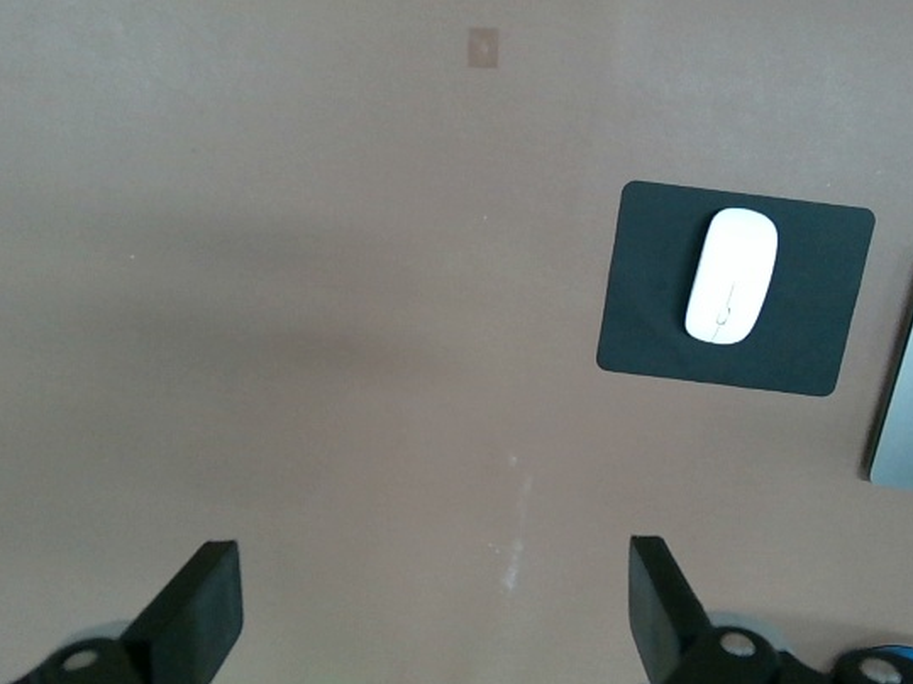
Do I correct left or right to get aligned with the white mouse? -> right
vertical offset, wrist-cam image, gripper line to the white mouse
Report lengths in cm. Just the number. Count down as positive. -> -6.0
